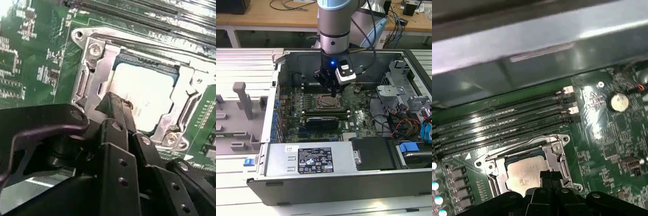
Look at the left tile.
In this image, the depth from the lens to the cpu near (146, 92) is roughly 0.18 metres.
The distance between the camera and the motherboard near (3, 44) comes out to 0.18 metres.
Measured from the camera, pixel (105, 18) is 0.17 metres away.
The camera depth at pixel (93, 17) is 0.17 metres.
